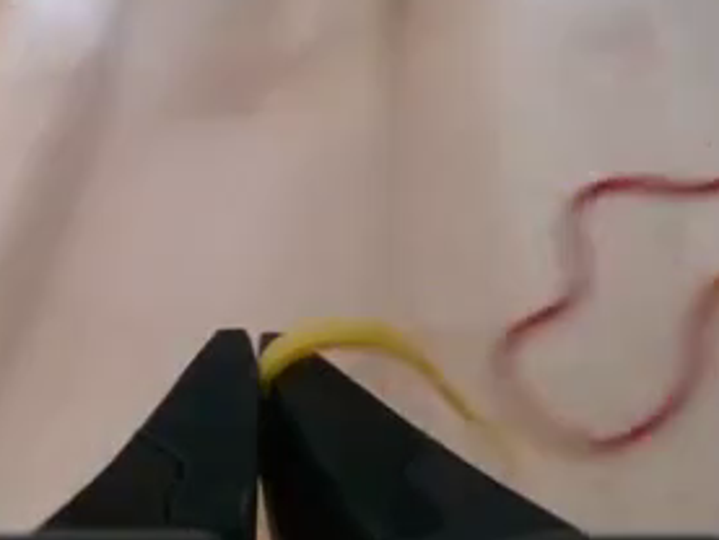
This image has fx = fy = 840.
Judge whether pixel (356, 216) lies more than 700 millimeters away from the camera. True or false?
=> false
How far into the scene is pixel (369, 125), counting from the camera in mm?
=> 318 millimeters
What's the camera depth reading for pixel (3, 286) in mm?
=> 289 millimeters
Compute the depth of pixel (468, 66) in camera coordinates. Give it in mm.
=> 333 millimeters
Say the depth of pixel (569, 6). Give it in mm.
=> 348 millimeters
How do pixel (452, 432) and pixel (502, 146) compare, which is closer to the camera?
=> pixel (452, 432)
